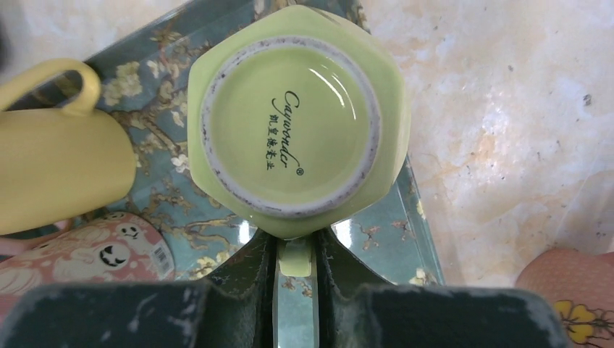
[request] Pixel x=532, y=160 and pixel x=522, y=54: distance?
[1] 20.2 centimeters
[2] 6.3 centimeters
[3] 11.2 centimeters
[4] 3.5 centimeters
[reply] [2]
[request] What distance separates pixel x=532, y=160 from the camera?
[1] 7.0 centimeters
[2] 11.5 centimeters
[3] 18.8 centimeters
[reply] [3]
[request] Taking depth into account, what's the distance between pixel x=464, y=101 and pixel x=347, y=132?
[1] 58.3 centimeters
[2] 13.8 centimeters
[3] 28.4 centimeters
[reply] [2]
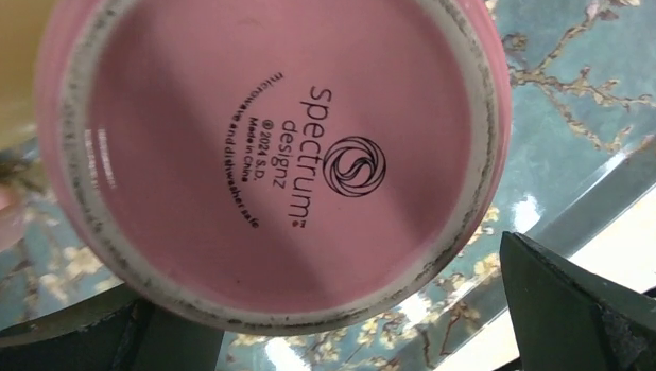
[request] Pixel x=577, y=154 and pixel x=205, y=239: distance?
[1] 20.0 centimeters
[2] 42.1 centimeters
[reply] [1]
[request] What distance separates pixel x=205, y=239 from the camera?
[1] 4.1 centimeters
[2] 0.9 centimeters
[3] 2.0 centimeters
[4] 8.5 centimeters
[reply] [4]
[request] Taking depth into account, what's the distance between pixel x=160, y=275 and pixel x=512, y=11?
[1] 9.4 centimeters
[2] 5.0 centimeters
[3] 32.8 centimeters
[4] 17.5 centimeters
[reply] [4]
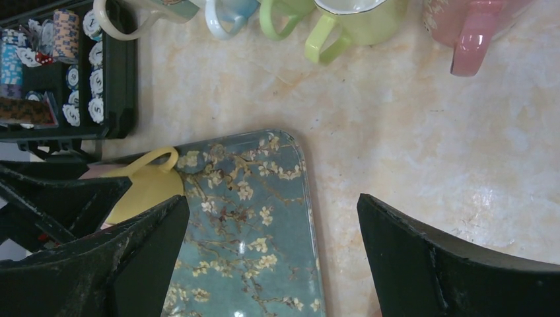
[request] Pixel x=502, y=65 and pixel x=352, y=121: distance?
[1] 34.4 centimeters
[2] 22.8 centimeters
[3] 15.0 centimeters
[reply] [3]
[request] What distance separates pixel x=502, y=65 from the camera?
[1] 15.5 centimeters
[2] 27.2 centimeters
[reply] [2]
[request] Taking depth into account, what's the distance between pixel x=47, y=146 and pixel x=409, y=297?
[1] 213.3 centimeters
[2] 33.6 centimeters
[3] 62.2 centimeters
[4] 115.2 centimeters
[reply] [3]
